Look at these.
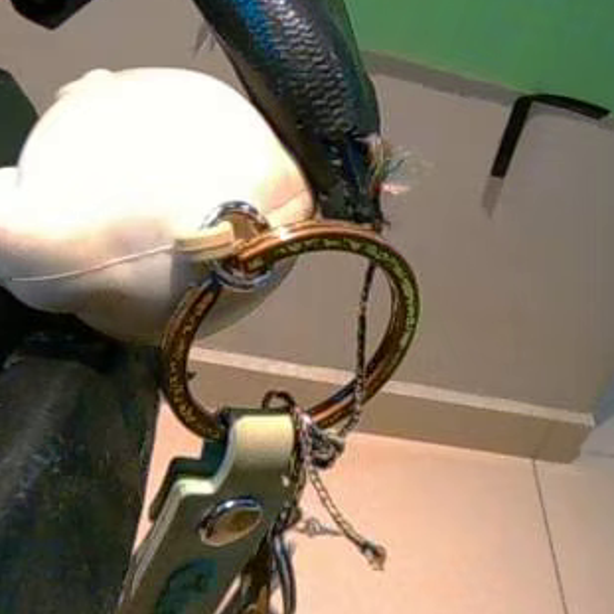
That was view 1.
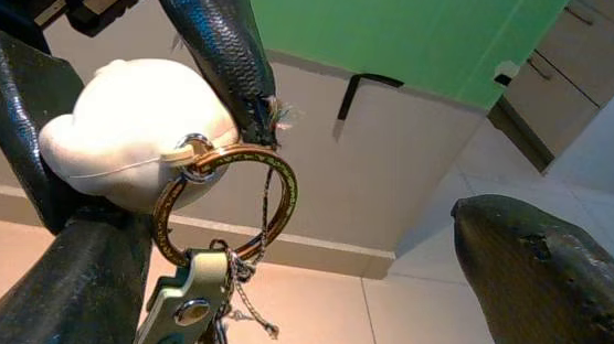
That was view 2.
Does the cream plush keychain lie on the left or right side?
Left
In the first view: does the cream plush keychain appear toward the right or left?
Left
